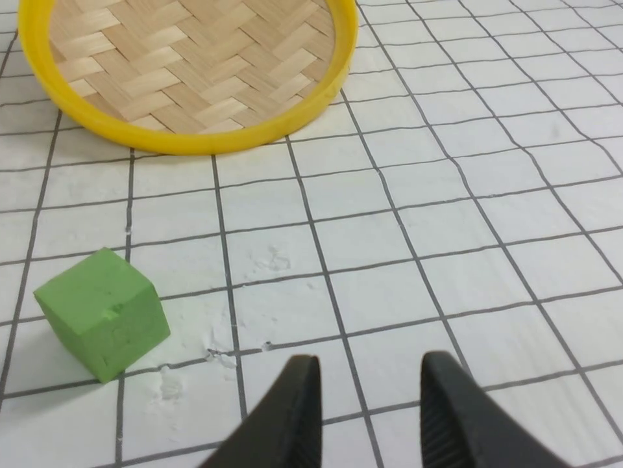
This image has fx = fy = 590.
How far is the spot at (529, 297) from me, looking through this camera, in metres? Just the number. 0.278
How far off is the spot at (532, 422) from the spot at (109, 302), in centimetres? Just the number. 17.4
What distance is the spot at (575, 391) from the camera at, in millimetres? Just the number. 240
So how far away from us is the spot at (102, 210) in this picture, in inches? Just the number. 13.1
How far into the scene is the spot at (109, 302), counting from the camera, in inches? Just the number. 9.3
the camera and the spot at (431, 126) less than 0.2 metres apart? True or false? False
